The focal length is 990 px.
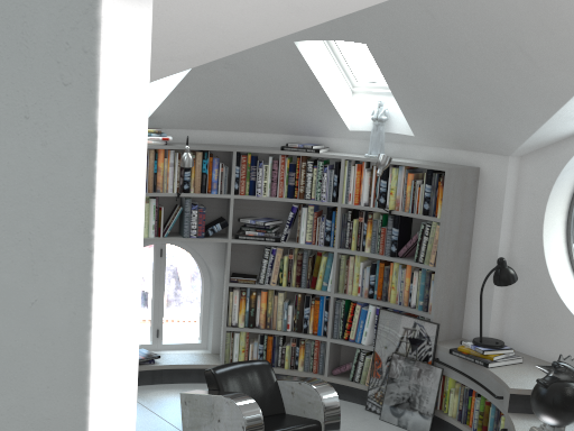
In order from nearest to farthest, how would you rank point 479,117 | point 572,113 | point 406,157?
point 572,113 < point 479,117 < point 406,157

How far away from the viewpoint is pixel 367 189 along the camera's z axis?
8.17m

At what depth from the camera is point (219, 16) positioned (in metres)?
4.00

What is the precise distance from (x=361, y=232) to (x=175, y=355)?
2004mm

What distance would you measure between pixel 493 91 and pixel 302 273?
249 cm

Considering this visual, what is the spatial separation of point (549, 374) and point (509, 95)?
5.96ft

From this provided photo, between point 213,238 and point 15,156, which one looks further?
point 213,238

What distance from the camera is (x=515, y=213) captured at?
25.5 ft

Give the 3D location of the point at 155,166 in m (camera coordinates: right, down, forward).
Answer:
(-1.09, -0.40, 8.18)

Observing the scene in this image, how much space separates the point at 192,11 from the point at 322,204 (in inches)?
178

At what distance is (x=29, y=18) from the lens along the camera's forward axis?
2.61 metres

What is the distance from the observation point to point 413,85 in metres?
7.34

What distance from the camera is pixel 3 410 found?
2.72 m

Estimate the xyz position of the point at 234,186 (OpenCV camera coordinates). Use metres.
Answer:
(-0.44, -0.24, 8.38)

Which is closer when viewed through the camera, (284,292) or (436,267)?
(436,267)

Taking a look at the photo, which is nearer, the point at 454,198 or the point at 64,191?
the point at 64,191

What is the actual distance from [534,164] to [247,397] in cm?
290

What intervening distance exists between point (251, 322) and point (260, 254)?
2.05 ft

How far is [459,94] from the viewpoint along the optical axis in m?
7.08

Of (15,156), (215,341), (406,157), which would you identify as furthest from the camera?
(215,341)

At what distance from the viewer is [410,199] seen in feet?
26.0

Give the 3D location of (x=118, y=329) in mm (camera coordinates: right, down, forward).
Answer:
(-499, 337, 2903)

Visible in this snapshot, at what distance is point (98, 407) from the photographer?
290 cm
